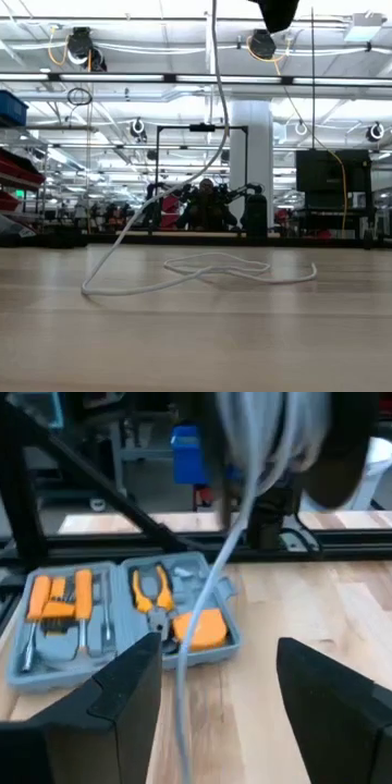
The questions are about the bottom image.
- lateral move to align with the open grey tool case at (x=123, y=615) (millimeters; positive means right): -89
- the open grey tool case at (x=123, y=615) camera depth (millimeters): 424
